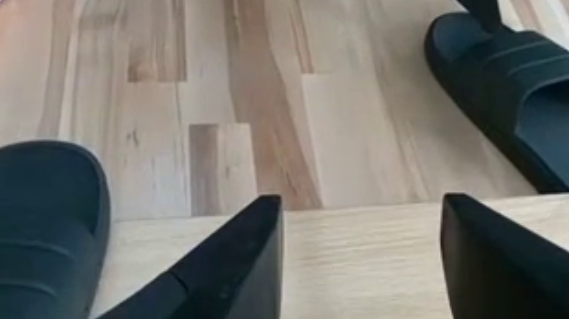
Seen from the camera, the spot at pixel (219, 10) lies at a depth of 49.8 centimetres.
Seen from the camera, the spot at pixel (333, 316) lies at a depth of 32.1 centimetres.
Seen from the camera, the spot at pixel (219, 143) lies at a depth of 42.4 centimetres.
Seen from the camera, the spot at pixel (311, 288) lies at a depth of 32.7 centimetres.
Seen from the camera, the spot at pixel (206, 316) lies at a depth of 6.5 centimetres.
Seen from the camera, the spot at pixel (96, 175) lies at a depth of 31.5 centimetres.
